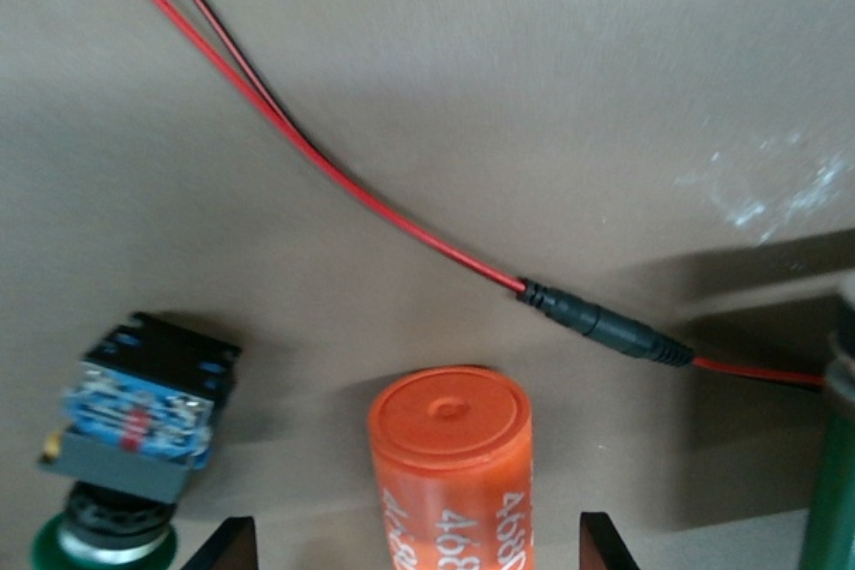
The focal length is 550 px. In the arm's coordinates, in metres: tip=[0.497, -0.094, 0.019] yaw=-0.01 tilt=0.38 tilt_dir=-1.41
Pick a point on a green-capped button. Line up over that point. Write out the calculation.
Green-capped button: pixel (124, 462)
Going straight down, the gripper lands at: (421, 526)
Error right in the picture ≈ -0.078 m
Error up in the picture ≈ 0.030 m
Picture right, in the arm's axes = (cos(yaw), sin(yaw)) = (cos(-0.01), sin(-0.01)) = (1.000, -0.010)
Picture up, in the arm's axes = (-sin(yaw), cos(yaw)) = (0.010, 1.000)
Move = error right × picture right + error up × picture up = -0.078 × (1.000, -0.010) + 0.030 × (0.010, 1.000) = (-0.078, 0.031) m
Target = tip + move = (0.497, -0.094) + (-0.078, 0.031) = (0.419, -0.063) m
Distance to move = √((-0.078)² + 0.031²) = 0.084 m
Lined up to begin with (within 0.02 m)? 0.084 ≥ 0.02, so no
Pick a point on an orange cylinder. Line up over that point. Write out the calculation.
Orange cylinder: pixel (452, 504)
Going straight down, the gripper lands at: (421, 526)
Error right in the picture ≈ 0.009 m
Error up in the picture ≈ 0.023 m
Picture right, in the arm's axes = (cos(yaw), sin(yaw)) = (cos(-0.01), sin(-0.01)) = (1.000, -0.010)
Picture up, in the arm's axes = (-sin(yaw), cos(yaw)) = (0.010, 1.000)
Move = error right × picture right + error up × picture up = 0.009 × (1.000, -0.010) + 0.023 × (0.010, 1.000) = (0.009, 0.023) m
Target = tip + move = (0.497, -0.094) + (0.009, 0.023) = (0.506, -0.071) m
Distance to move = √(0.009² + 0.023²) = 0.025 m
Lined up to begin with (within 0.02 m)? 0.025 ≥ 0.02, so no
